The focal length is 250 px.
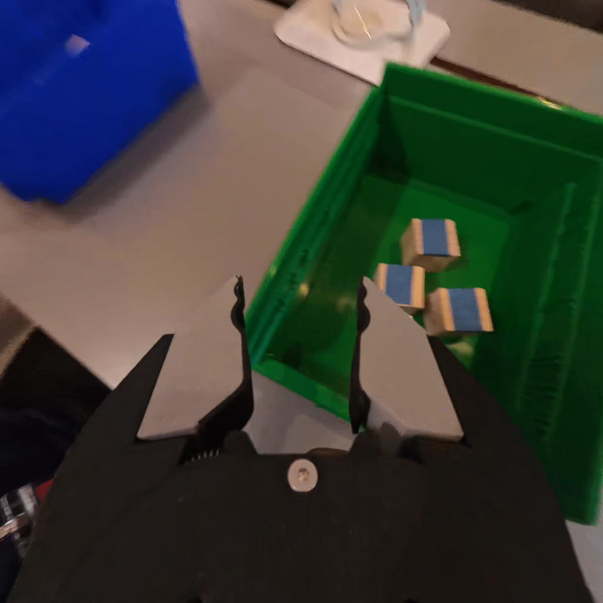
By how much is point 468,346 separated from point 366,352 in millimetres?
222

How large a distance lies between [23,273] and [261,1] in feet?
1.787

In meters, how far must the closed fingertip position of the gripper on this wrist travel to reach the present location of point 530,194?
0.277

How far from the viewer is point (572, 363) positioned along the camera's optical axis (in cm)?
16.4

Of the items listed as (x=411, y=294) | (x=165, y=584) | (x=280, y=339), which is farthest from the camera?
(x=280, y=339)

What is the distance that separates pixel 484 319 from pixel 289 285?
0.559ft

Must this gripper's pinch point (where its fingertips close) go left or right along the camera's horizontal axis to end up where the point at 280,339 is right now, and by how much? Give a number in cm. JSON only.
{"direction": "left", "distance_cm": 2.1}

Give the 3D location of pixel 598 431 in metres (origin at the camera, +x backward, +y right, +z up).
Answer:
(-0.138, 0.162, -0.071)

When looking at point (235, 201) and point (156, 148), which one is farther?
point (156, 148)

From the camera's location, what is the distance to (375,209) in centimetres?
29.9

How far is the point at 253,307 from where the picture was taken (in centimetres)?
16.9

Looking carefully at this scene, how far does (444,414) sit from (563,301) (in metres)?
0.203

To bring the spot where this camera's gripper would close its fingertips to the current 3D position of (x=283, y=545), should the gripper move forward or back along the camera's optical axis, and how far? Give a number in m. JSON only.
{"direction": "back", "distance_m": 0.112}

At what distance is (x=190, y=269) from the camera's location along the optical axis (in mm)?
288

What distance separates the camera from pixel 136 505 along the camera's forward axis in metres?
0.045

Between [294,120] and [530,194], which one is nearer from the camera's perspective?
[530,194]

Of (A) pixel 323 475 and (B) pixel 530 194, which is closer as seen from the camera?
(A) pixel 323 475

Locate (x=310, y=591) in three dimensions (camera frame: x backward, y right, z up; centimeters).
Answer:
(-3.7, 0.1, -4.2)

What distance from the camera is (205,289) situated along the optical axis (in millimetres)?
281

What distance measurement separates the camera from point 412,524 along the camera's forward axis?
4.3 centimetres

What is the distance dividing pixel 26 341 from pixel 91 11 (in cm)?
54.2

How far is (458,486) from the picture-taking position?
0.169 feet

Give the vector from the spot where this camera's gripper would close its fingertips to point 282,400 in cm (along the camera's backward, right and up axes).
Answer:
(-9.2, -1.8, -11.0)

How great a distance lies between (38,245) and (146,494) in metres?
0.400

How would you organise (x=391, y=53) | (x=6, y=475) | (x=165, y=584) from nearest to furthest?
(x=165, y=584) < (x=6, y=475) < (x=391, y=53)

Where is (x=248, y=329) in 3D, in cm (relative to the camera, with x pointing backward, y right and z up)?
(-17.5, -3.6, -1.9)

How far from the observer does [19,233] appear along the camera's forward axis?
0.311 meters
